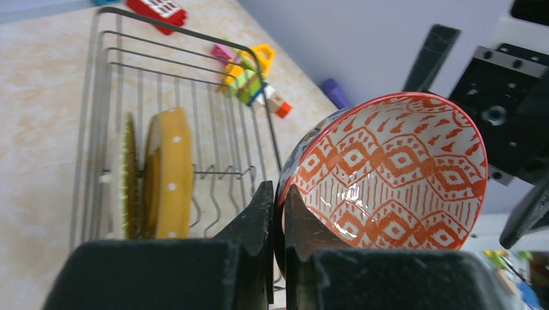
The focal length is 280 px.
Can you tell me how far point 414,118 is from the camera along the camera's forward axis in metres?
0.149

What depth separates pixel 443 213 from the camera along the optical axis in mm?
162

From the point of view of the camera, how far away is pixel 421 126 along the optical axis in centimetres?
15.2

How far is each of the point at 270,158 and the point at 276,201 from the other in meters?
0.453

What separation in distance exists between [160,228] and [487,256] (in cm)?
96.2

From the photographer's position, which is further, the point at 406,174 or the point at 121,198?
the point at 121,198

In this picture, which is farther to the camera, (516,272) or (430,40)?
(516,272)

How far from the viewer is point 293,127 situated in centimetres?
65.0

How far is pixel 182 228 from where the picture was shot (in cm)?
25.6

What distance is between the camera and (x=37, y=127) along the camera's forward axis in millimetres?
381

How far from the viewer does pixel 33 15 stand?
0.449 m

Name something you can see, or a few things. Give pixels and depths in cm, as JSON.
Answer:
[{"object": "thinner ribbed plate", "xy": [128, 174], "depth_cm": 25.7}, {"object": "yellow dotted plate", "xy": [169, 171], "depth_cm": 25.5}]

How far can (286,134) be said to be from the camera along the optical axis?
0.628 m

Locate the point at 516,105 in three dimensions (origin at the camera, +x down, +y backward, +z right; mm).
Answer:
(-37, -207, 177)

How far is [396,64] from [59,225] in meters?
0.736

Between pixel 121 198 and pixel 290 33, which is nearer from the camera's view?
pixel 121 198

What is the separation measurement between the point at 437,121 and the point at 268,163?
434 mm

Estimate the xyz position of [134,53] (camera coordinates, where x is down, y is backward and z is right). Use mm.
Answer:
(-180, -492, -255)
